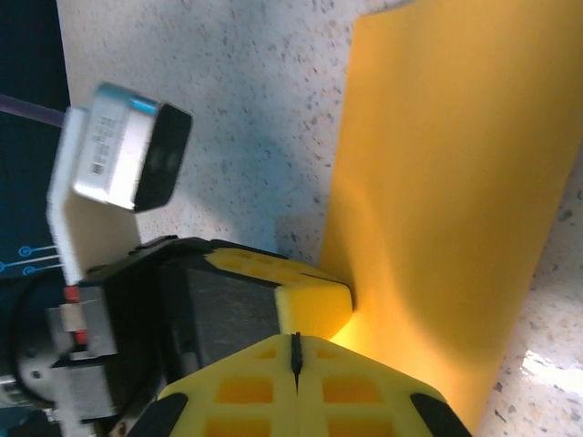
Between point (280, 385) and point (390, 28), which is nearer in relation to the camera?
point (280, 385)

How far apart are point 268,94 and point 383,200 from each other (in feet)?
0.282

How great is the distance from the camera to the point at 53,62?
531 mm

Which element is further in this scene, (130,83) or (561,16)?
(130,83)

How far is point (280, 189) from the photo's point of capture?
184 millimetres

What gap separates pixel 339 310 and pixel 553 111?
9.9cm

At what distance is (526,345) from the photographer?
0.106m

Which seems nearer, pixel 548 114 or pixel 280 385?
pixel 280 385

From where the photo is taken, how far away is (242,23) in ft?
0.607

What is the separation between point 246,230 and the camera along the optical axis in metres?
0.215

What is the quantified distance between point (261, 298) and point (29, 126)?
1.980 feet

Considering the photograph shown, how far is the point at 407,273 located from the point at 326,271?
0.046 m

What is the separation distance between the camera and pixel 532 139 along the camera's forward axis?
9.5 centimetres

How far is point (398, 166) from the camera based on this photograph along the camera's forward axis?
0.415ft

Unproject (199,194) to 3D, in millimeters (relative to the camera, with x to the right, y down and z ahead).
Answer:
(-67, -20, 255)

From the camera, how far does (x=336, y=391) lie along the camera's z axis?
0.233 feet

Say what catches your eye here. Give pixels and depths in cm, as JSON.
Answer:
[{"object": "paper", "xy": [446, 182], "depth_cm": 11.4}]

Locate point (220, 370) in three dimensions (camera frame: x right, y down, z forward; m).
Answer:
(-0.014, 0.030, 0.071)
